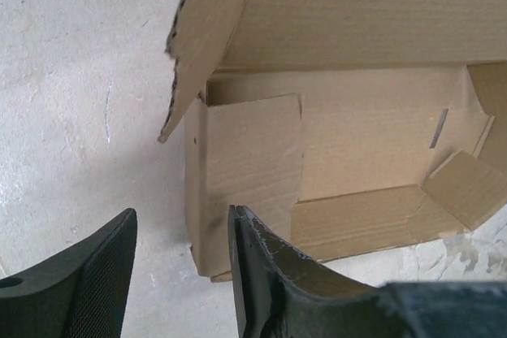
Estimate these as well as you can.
Question: lateral offset of the cardboard at (x=359, y=86) from the gripper fingers?
Answer: 0.099 meters to the right

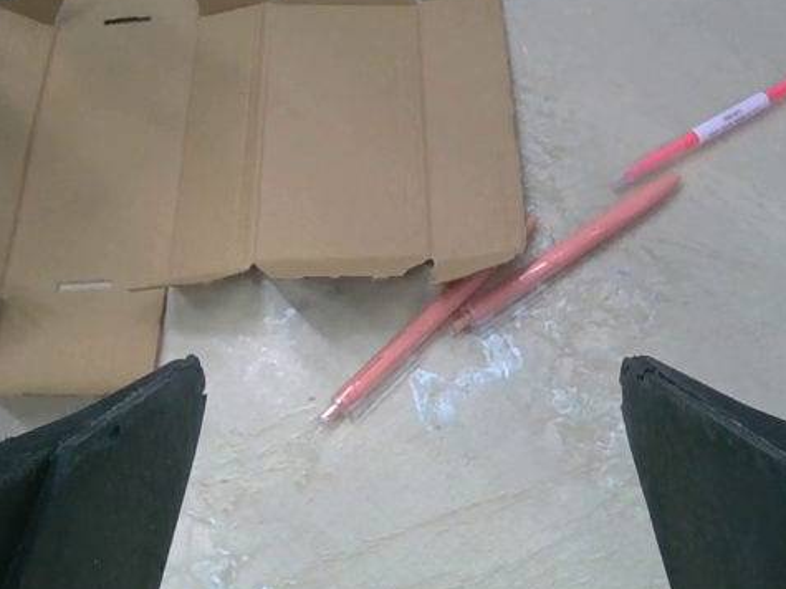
Question: lateral offset of the paper box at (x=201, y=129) from the gripper fingers?
Answer: 0.125 meters to the left

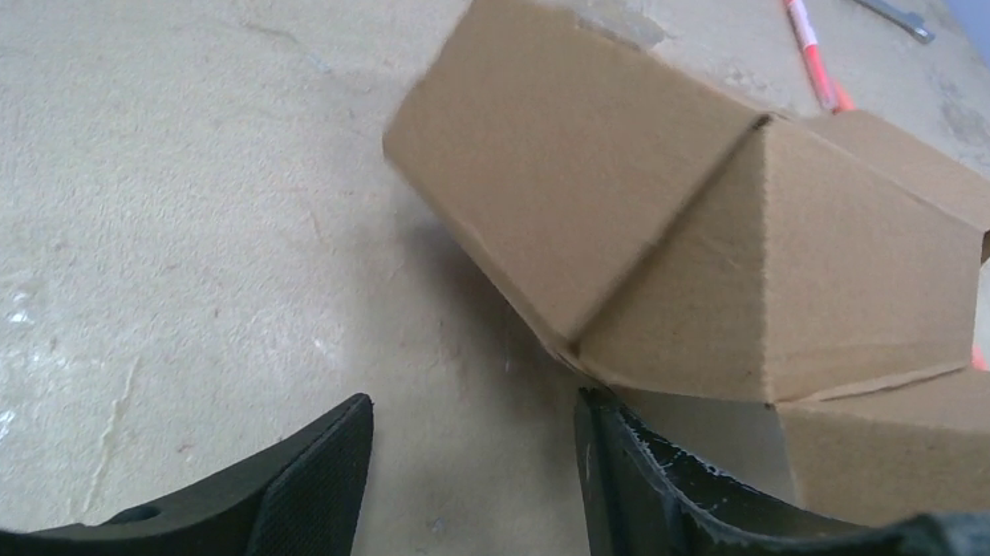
Question: lateral offset of the paper box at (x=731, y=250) from the gripper fingers?
Answer: 0.046 meters to the right

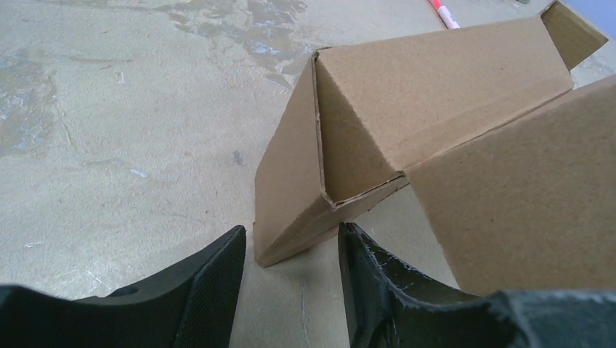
Question: lateral offset of the paper box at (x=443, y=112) from the gripper fingers?
Answer: 0.054 meters to the right

